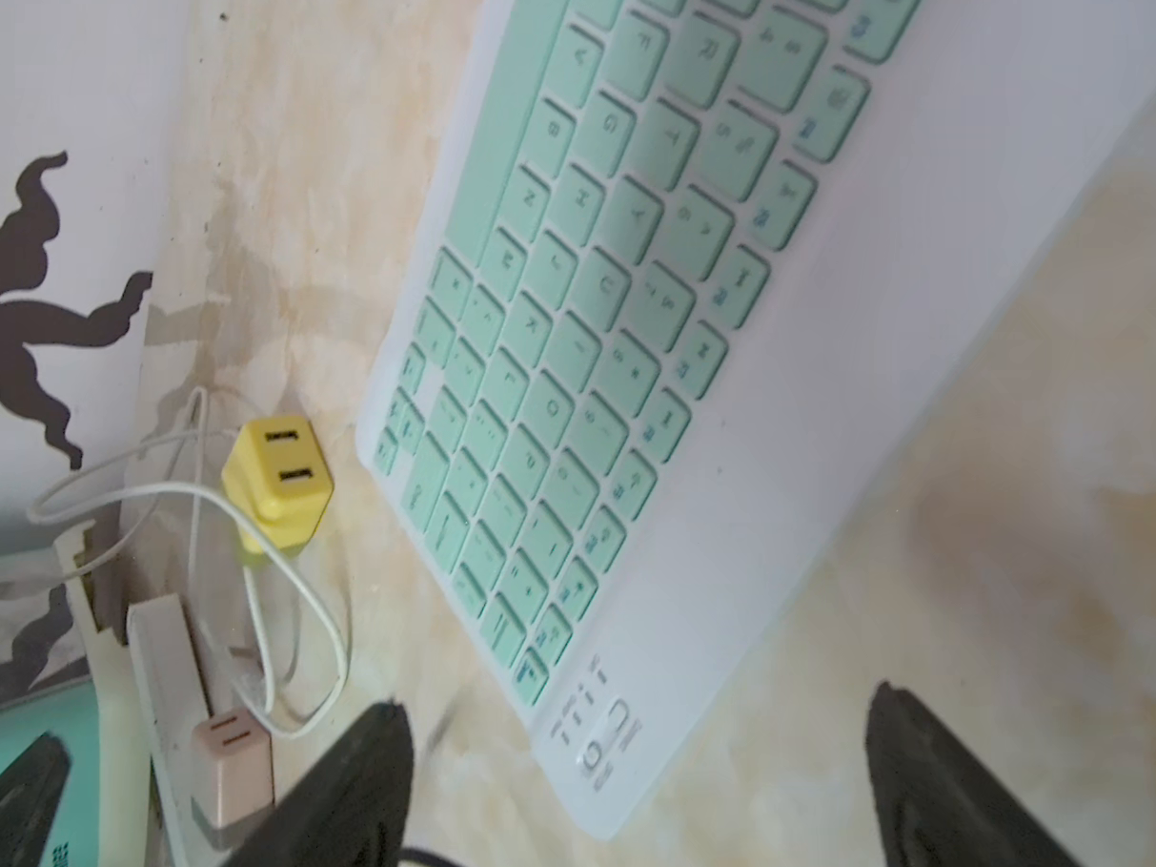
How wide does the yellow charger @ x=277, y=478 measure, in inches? 1.8
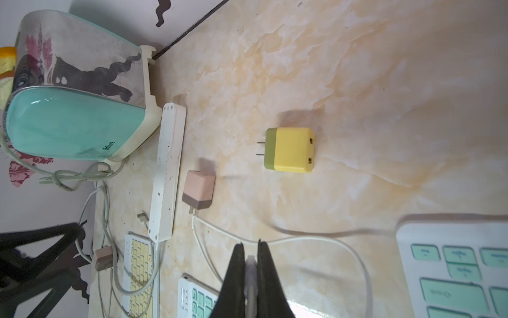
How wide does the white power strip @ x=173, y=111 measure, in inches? 1.8
